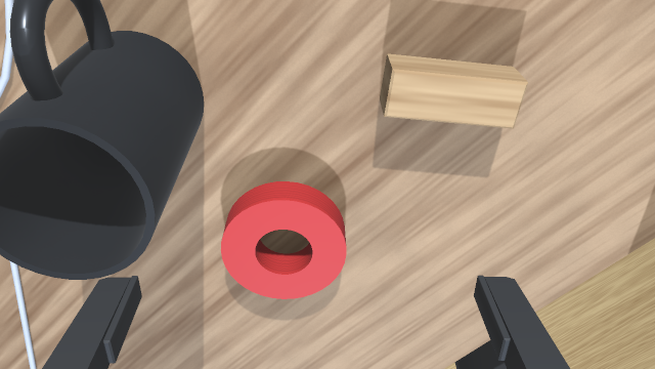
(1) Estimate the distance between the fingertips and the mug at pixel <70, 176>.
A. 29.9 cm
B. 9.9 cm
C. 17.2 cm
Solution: C
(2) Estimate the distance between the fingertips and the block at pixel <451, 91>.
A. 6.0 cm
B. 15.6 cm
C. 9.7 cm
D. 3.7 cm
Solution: B
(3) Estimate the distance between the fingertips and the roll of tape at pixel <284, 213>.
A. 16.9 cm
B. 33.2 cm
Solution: A
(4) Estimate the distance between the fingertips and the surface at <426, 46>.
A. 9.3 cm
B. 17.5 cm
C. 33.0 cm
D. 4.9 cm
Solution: B
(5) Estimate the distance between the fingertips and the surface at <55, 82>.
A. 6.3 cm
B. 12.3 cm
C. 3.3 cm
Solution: B
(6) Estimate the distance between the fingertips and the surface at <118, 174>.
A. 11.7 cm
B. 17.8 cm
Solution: B
